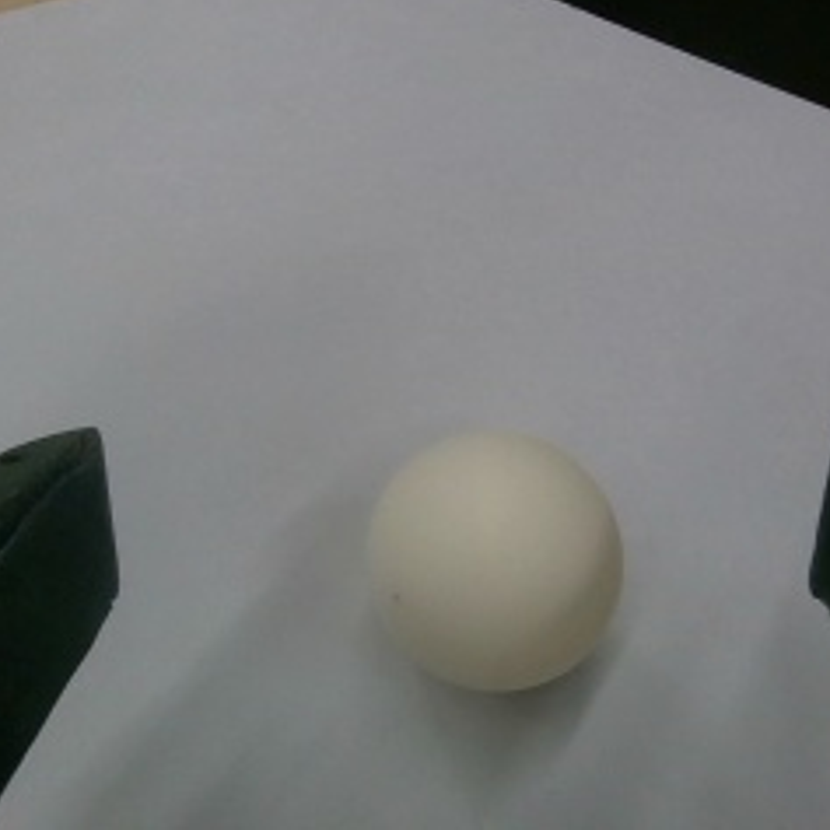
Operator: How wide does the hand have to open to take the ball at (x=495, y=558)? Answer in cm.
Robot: The breadth of the ball at (x=495, y=558) is about 3.8 cm.
